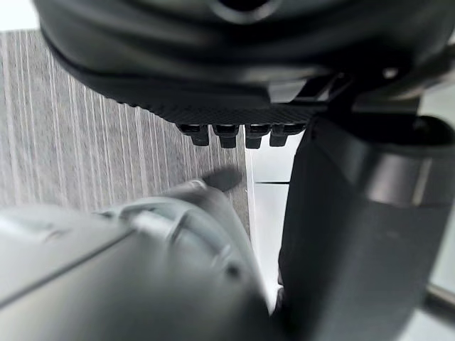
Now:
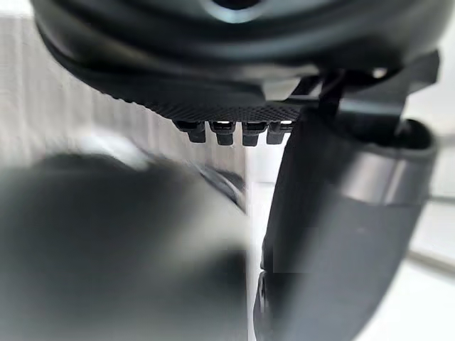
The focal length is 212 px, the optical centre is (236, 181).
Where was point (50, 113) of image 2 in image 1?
[31, 114]
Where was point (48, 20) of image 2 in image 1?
on the gripper
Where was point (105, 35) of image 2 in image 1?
on the gripper
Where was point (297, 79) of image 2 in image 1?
on the gripper
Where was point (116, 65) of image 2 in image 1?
on the gripper
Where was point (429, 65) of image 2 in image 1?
on the gripper
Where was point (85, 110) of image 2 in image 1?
[65, 108]
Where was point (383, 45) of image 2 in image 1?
on the gripper
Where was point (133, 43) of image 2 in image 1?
on the gripper
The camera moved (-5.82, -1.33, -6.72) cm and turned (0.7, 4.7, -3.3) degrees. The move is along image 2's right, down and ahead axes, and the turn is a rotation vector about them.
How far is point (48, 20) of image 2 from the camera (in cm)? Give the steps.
Same point in image 1: it moves with the camera, so can't triangulate
Estimated depth ≈ 4.4 cm
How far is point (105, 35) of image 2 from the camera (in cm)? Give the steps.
Same point in image 1: it moves with the camera, so can't triangulate
Estimated depth ≈ 4.5 cm
